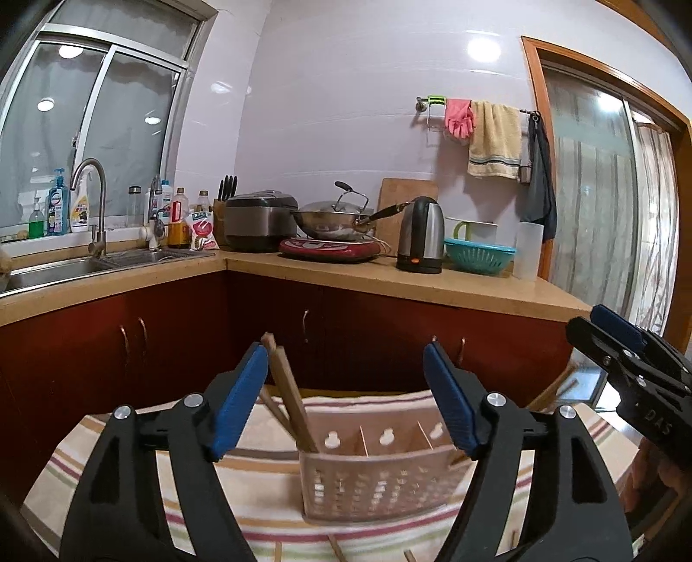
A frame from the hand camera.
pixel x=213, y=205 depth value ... 1.129 metres
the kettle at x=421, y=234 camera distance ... 0.747 metres
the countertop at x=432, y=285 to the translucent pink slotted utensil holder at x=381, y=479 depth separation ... 0.432 metres
